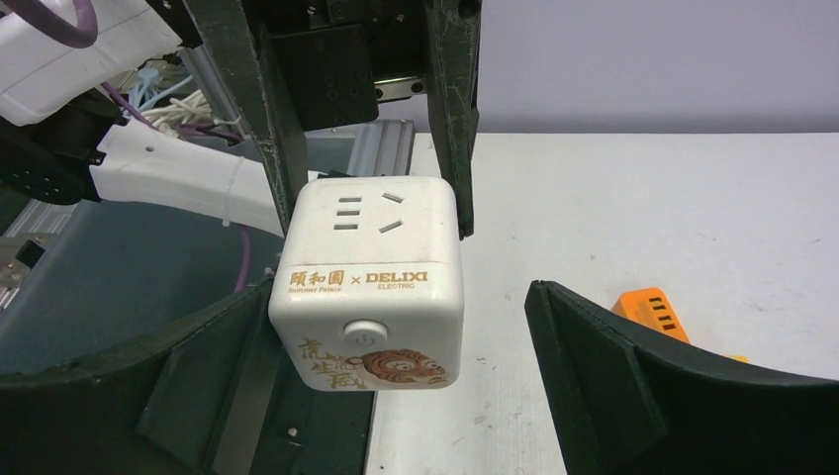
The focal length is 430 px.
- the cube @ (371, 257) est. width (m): 0.053
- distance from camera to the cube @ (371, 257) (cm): 12.3
